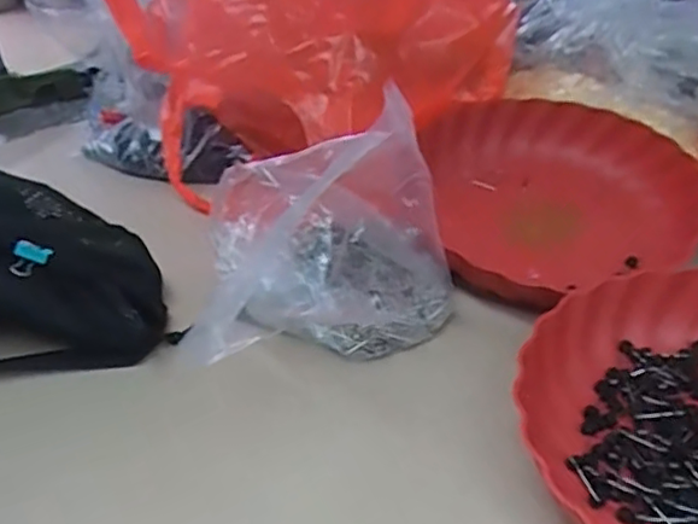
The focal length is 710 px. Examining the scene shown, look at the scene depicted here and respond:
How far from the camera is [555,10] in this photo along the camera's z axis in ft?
2.512

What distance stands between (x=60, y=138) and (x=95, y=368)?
14.29 inches

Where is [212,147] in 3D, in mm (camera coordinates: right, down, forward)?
(-132, -111, 697)

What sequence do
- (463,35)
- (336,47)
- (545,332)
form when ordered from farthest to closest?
(463,35), (336,47), (545,332)

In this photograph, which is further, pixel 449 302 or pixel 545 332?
pixel 449 302

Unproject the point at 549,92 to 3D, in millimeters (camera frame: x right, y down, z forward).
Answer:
(200, -170, 698)

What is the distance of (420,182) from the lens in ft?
1.446

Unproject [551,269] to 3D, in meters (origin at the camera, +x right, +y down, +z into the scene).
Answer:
(0.161, 0.006, 0.553)

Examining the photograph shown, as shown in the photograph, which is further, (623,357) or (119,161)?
(119,161)

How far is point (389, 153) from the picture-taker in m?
0.407

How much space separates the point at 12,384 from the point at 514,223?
394 millimetres

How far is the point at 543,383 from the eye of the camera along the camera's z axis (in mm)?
409

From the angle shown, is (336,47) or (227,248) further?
(336,47)

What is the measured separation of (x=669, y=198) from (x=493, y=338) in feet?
0.689

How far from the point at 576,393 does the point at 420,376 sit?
0.102m

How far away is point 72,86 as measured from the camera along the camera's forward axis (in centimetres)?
89.2

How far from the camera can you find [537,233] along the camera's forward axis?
0.580 metres

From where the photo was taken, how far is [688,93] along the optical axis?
643 mm

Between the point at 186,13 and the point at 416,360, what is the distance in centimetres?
35.0

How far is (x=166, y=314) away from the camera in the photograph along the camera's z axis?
528 mm

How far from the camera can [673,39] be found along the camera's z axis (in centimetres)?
63.2

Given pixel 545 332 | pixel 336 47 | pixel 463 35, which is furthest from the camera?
pixel 463 35

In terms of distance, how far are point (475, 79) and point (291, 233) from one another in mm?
317
